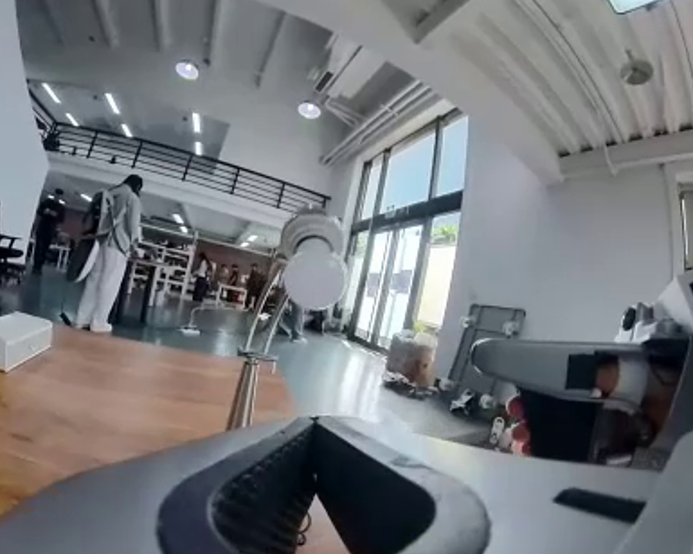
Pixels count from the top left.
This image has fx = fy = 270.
farther target (the spot at (546, 286), the spot at (83, 313)) ... The spot at (546, 286)
farther target (the spot at (315, 108), the spot at (528, 198)) ... The spot at (315, 108)
farther target (the spot at (134, 186), the spot at (143, 62)) ... The spot at (143, 62)
the spot at (459, 173) distance from viewpoint ... 4.16m
spatial distance the spot at (143, 62) to the spot at (315, 108) ... 4.64m
